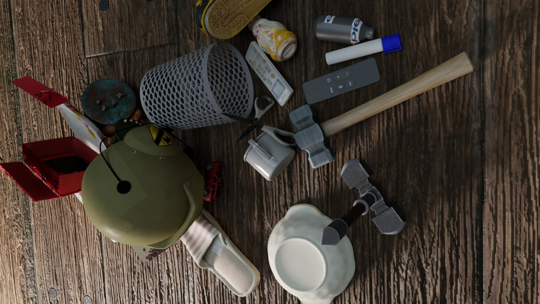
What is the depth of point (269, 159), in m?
0.725
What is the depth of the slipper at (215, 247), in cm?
87.6
